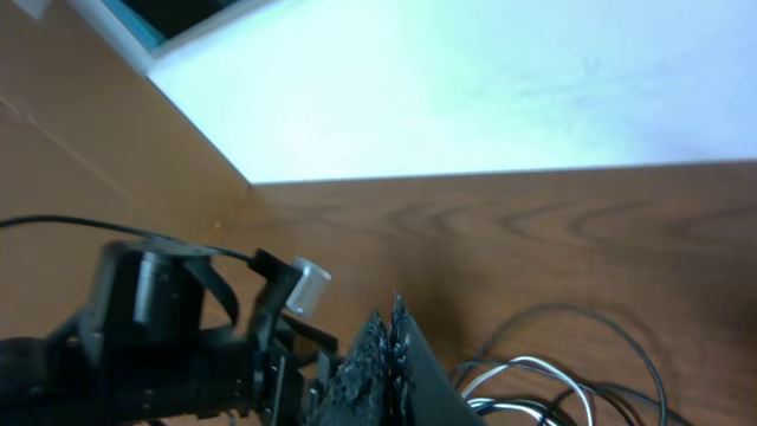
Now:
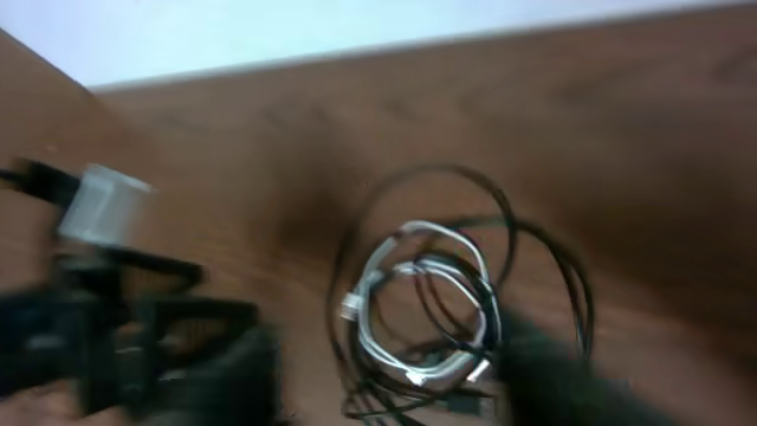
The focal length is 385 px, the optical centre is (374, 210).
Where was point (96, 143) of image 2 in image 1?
[251, 225]
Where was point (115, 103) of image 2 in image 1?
[269, 195]
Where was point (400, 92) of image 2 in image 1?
[512, 211]
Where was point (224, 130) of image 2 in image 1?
[355, 226]
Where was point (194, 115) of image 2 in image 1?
[331, 211]
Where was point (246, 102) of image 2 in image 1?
[375, 205]
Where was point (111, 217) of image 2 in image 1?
[307, 295]
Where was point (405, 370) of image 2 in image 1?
out of view
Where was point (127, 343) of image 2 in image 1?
[310, 386]
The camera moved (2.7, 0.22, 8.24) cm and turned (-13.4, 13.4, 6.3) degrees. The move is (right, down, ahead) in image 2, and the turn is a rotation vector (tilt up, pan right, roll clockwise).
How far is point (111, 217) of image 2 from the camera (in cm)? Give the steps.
Same point in image 1: (307, 295)
Lens distortion: small
With the camera's turn undone = (307, 295) rotated by (13.4, -13.4, -6.3) degrees = (217, 218)
Parallax in x = 217 − 111 = 106 px
Pixels from centre = 217 − 374 = -157 px
Depth = (focal length × move right − pixels from centre × move ahead) ÷ parallax = (385 × 2.7 − (-157) × 8.24) ÷ 106 = (1039.5 − (-1293.68)) ÷ 106 = 2333.18 ÷ 106 = 22.0 cm
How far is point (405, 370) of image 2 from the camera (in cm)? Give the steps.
Same point in image 1: out of view, so can't triangulate
Depth by eye ≈ 34.3 cm
